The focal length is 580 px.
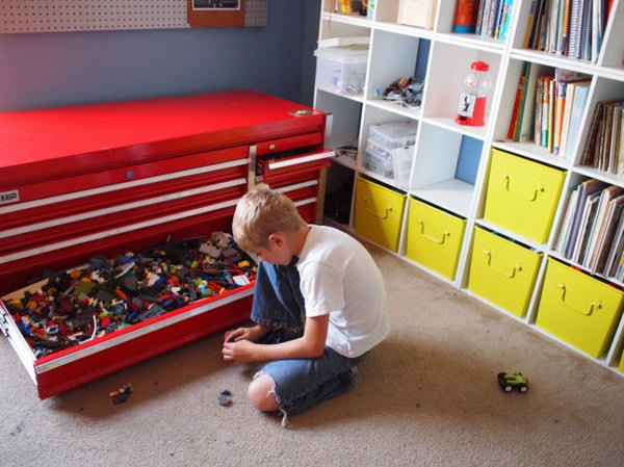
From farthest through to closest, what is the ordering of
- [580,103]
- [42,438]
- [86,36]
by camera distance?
[86,36] → [580,103] → [42,438]

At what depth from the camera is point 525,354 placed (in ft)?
6.81

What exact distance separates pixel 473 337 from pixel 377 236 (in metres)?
0.75

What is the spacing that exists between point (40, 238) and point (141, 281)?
369 millimetres

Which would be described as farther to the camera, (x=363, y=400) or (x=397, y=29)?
(x=397, y=29)

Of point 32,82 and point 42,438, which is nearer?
point 42,438

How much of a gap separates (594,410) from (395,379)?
2.06ft

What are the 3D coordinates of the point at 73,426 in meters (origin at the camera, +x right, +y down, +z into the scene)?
(-0.66, 0.54, 1.61)

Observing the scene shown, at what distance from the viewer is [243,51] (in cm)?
280

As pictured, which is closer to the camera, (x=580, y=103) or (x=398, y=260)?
(x=580, y=103)

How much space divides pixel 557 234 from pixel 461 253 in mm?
421

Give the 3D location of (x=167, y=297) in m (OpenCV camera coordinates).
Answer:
(-0.49, 0.22, 1.98)

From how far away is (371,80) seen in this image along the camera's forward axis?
101 inches

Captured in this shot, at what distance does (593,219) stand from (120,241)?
5.33 ft

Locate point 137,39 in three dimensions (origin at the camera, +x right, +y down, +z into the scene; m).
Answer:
(-0.73, -0.82, 2.44)

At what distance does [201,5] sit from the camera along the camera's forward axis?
2535mm

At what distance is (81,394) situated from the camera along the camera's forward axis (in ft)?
5.65

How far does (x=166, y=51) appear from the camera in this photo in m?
2.54

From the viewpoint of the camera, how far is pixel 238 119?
2.29 metres

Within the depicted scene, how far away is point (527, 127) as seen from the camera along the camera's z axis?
7.16 feet

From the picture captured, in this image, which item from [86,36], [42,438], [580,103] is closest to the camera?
[42,438]

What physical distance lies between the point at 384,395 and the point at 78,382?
920mm

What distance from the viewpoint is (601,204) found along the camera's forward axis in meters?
1.92
